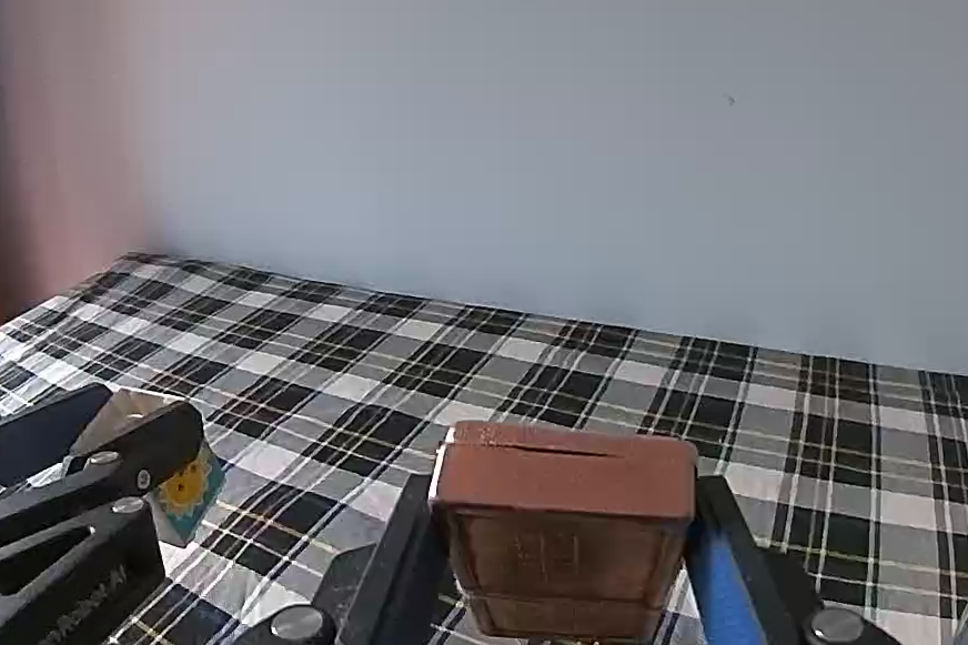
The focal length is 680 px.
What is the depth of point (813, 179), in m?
0.34
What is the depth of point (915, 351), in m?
0.35
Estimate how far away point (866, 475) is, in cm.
27.3
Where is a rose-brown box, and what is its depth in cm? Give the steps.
Position in the image: (563, 526)
Edges: (445, 525), (683, 539)
Span in pixels = sqrt((683 - 445)^2 + (539 - 525)^2) = 238 px
Physical span ≈ 3.8 cm
Depth = focal length * physical span / span in pixels = 680 * 3.8 / 238 = 10.9 cm
